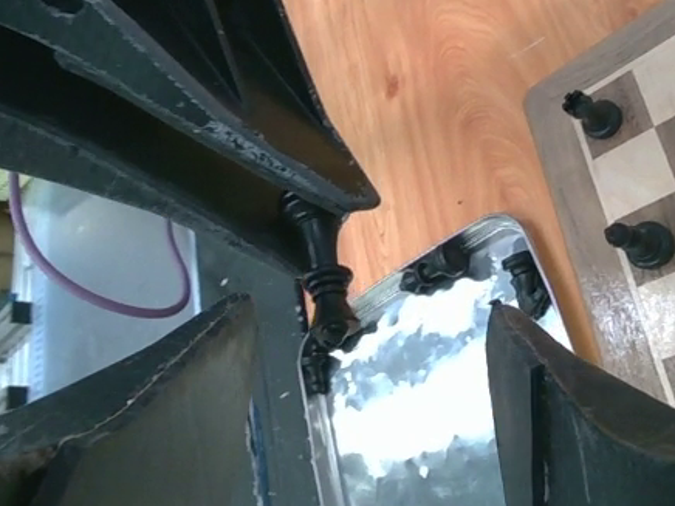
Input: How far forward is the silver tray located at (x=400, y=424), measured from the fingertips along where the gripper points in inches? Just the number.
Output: 3.0
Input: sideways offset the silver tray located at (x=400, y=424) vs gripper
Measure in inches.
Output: 0.3 to the right
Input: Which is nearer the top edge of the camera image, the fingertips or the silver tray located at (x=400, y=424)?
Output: the fingertips
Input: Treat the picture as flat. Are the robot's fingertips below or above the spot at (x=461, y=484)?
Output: above
